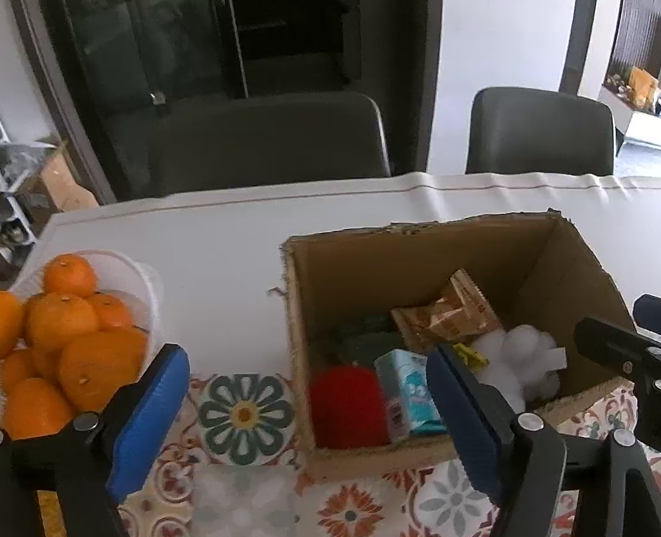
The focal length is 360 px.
Work out which of the point at x=558, y=407 and the point at x=545, y=52 is closer to the camera. Answer in a sentence.
Answer:
Of the point at x=558, y=407 and the point at x=545, y=52, the lower depth value goes to the point at x=558, y=407.
Work out which of the point at x=551, y=218 and the point at x=516, y=124 is closer to the camera. Answer in a sentence.
Answer:
Of the point at x=551, y=218 and the point at x=516, y=124, the lower depth value goes to the point at x=551, y=218.
Work out which of the point at x=445, y=87 and the point at x=49, y=254 is closer to the camera. Answer in a sentence.
Answer:
Of the point at x=445, y=87 and the point at x=49, y=254, the lower depth value goes to the point at x=49, y=254.
what depth is the point at x=445, y=526 at
Answer in a sentence.
Answer:
The distance between the lens and the point at x=445, y=526 is 0.241 metres.
